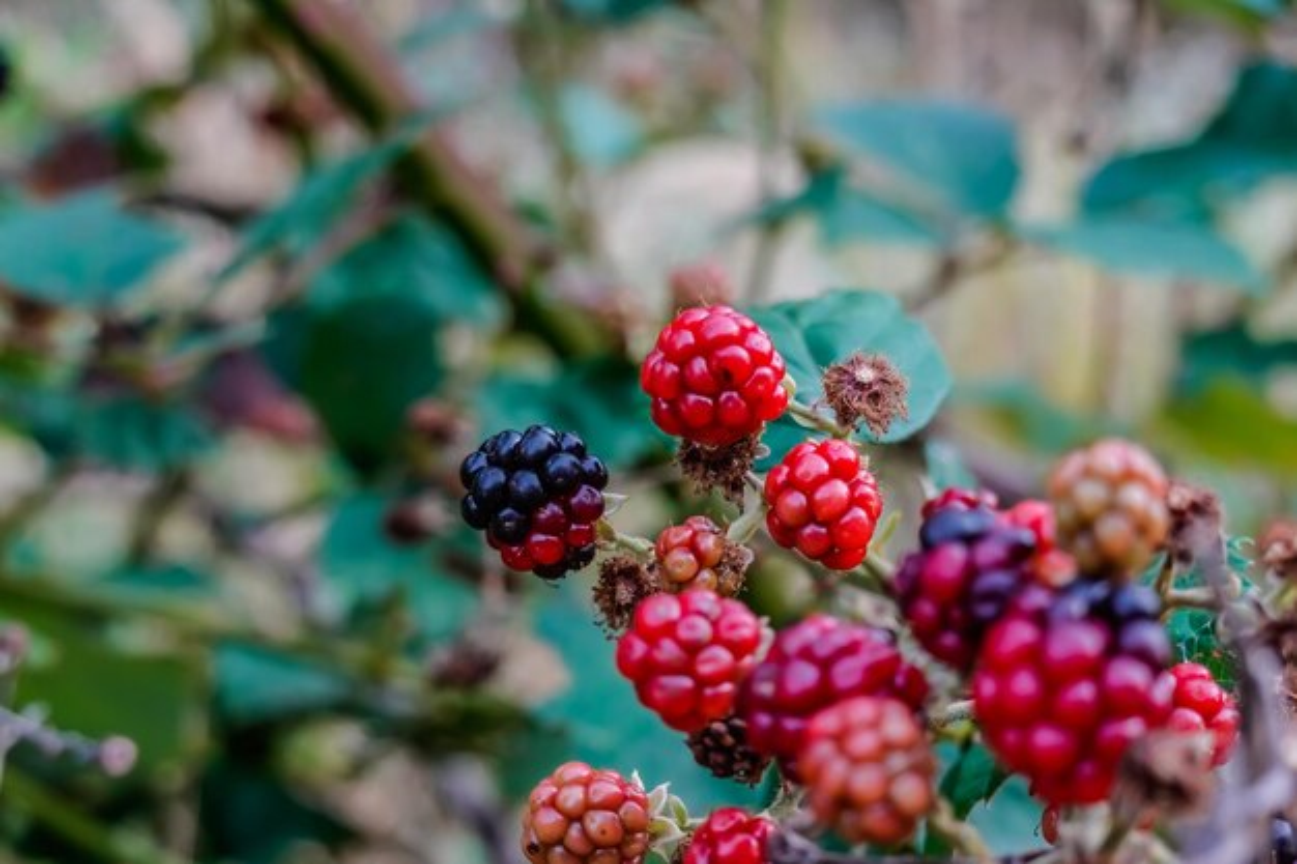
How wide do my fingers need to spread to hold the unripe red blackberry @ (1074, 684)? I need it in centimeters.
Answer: 1.9 cm
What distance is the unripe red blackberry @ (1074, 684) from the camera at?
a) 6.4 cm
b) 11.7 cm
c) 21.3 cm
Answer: c)
